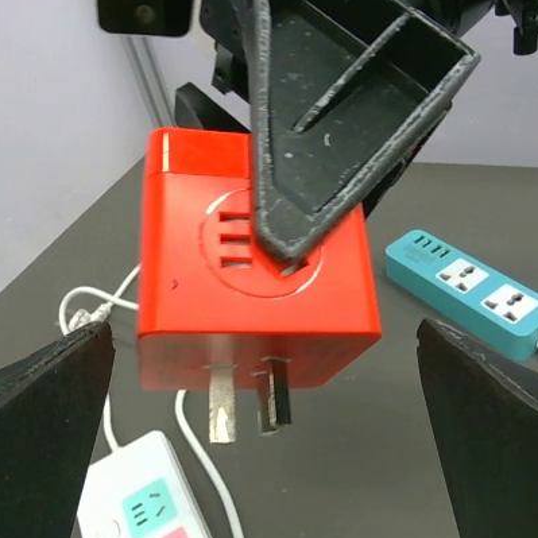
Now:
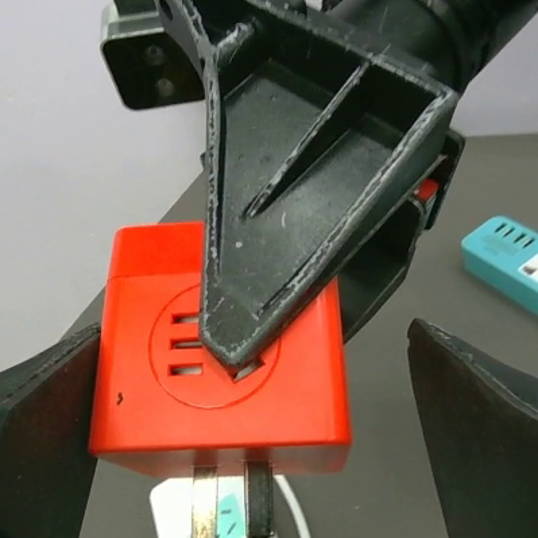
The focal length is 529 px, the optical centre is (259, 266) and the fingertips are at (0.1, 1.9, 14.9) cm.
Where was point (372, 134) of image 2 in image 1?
[395, 81]
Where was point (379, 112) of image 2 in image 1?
[401, 64]
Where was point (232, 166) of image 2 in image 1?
[275, 86]
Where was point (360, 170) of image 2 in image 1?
[388, 109]
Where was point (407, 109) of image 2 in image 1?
[434, 63]
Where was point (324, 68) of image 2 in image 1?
[358, 14]
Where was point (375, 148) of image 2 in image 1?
[397, 95]
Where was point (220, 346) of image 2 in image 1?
[279, 241]
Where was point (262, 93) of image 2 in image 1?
[297, 27]
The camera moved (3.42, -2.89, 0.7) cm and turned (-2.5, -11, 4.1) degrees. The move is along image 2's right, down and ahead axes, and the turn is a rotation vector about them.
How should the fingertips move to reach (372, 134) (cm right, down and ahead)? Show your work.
In image 1: (395, 81)
Lens distortion: small
Corrected for the turn = (395, 81) rotated by (2.5, 11, -4.1) degrees = (498, 27)
Parallax in x = 498 − 372 = 126 px
Pixels from centre = 498 − 259 = 239 px
Depth = (focal length × move right − pixels from centre × move ahead) / parallax = (529 × 3.42 − 239 × 0.7) / 126 = (1809.18 − 167.3) / 126 = 1641.88 / 126 = 13.0 cm
Right of the camera = (x − centre x) × depth / focal length = (372 − 259) × 13.0 / 529 = 2.8 cm
Down from the camera = (y − centre y) × depth / focal length = (134 − 266) × 13.0 / 529 = -3.2 cm
Offset = (right, down, depth) − fingertips = (2.8, -3.2, 13.0) − (0.1, 1.9, 14.9) = (2.7, -5.1, -1.9) cm
Is that point where the fingertips would close? no
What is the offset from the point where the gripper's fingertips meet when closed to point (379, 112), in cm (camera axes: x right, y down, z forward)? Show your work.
In image 1: (401, 64)
Lens distortion: small
Corrected for the turn = (401, 64) rotated by (2.5, 11, -4.1) degrees = (504, 7)
Parallax in x = 504 − 379 = 125 px
Pixels from centre = 504 − 259 = 245 px
Depth = (focal length × move right − pixels from centre × move ahead) / parallax = (529 × 3.42 − 245 × 0.7) / 125 = (1809.18 − 171.5) / 125 = 1637.68 / 125 = 13.1 cm
Right of the camera = (x − centre x) × depth / focal length = (379 − 259) × 13.1 / 529 = 3.0 cm
Down from the camera = (y − centre y) × depth / focal length = (112 − 266) × 13.1 / 529 = -3.8 cm
Offset = (right, down, depth) − fingertips = (3.0, -3.8, 13.1) − (0.1, 1.9, 14.9) = (2.9, -5.7, -1.8) cm
Is that point where the fingertips would close? no
